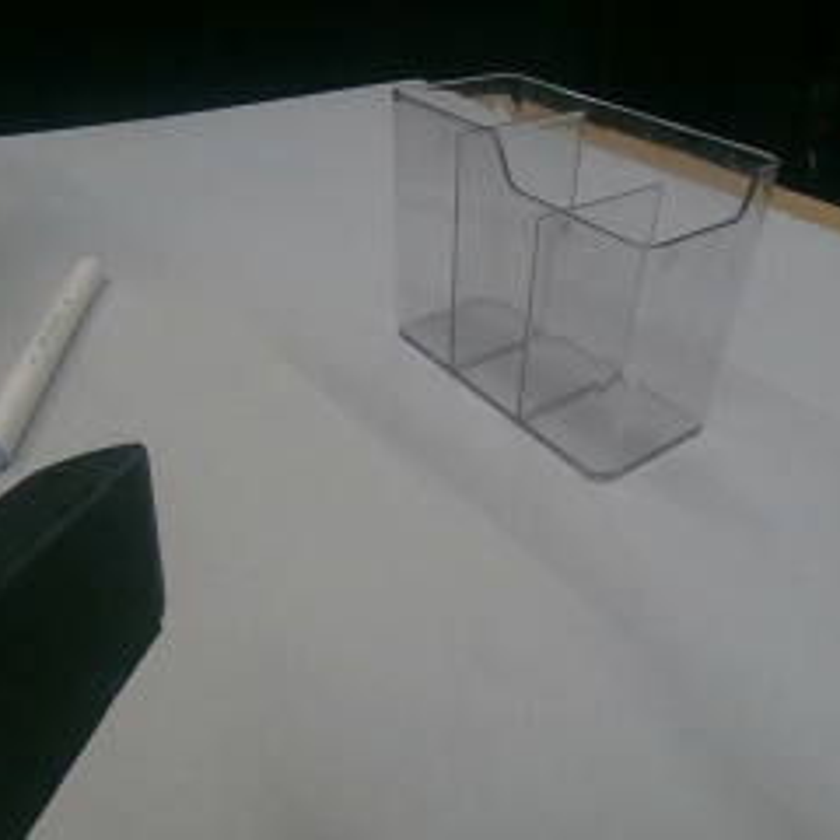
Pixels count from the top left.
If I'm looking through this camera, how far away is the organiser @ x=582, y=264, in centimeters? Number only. 22.3
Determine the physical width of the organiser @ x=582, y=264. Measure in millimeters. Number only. 130
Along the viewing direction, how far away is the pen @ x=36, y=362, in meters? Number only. 0.288
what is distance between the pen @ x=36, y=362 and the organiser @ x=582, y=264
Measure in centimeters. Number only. 20.7
